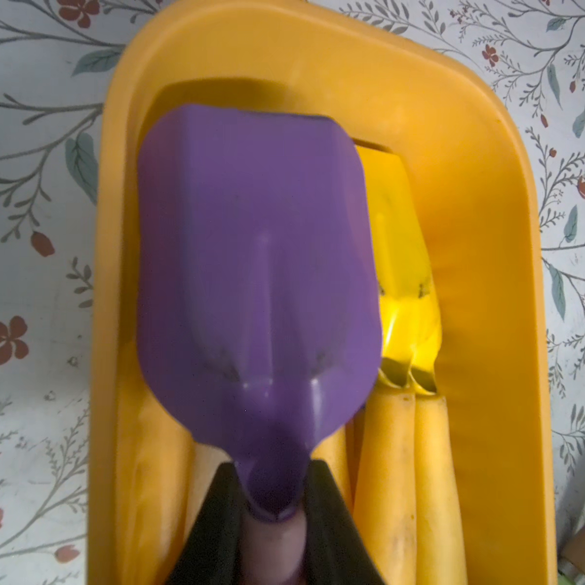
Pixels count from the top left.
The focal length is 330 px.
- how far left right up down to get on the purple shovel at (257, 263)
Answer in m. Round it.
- You'd go 0.00 metres to the left and 0.06 metres up.
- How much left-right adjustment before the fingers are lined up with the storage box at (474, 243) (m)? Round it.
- About 0.10 metres to the right, I think.
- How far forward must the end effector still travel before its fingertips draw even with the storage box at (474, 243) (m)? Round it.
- About 0.08 metres, forward only.
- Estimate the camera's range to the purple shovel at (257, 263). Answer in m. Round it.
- The camera is 0.08 metres from the purple shovel at (257, 263).
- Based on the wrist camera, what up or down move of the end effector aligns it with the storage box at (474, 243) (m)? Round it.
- That's 0.04 metres up, gripper frame.
